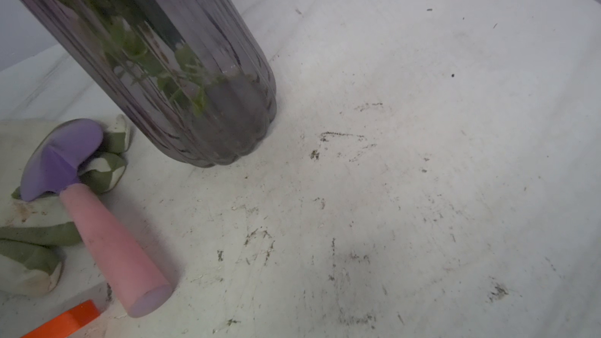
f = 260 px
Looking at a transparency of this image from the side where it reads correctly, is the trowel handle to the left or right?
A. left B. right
A

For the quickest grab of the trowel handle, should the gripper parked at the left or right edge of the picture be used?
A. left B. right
A

